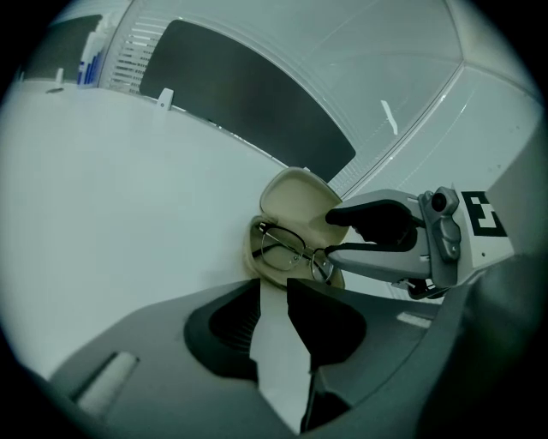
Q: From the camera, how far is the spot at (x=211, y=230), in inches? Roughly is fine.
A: 5 in.
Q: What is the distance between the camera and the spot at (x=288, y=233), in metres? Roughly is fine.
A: 0.16 m.
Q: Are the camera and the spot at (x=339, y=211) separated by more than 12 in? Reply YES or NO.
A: NO.
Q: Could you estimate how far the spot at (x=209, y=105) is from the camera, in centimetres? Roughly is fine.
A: 29 cm.
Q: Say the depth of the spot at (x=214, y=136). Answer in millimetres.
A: 314 mm.
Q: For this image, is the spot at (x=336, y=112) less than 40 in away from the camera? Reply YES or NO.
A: YES.
